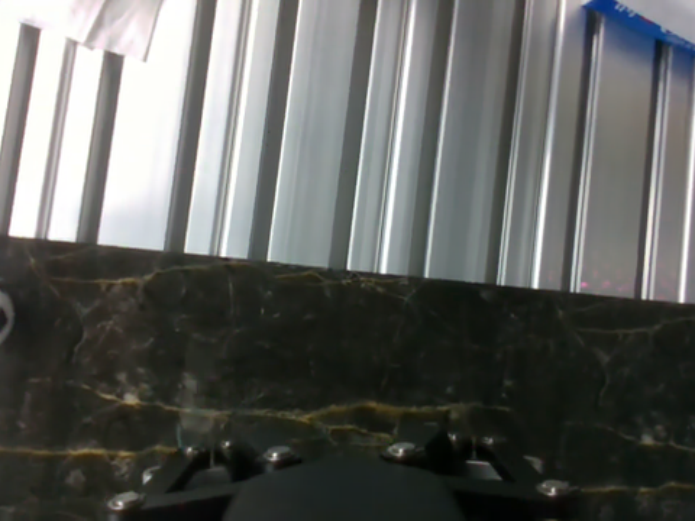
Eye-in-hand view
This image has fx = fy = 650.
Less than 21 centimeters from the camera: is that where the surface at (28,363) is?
Nope.
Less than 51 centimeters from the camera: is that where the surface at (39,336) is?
Yep.
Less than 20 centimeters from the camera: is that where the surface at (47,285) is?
Nope.
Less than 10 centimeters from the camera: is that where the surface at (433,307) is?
Nope.
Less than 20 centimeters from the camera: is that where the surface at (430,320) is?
Nope.
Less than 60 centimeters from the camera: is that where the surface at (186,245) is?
Yep.
